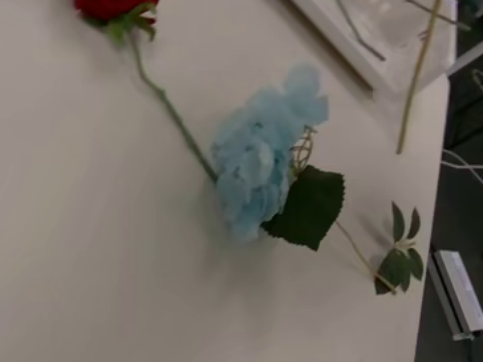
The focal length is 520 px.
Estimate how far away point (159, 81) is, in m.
0.534
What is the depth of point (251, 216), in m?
0.477
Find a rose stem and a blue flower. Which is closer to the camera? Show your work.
Rose stem: at (155, 90), depth ≈ 52.3 cm
Blue flower: at (254, 155), depth ≈ 46.2 cm
Compare the depths: 46.2 < 52.3
Closer: blue flower
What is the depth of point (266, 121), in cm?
47.9
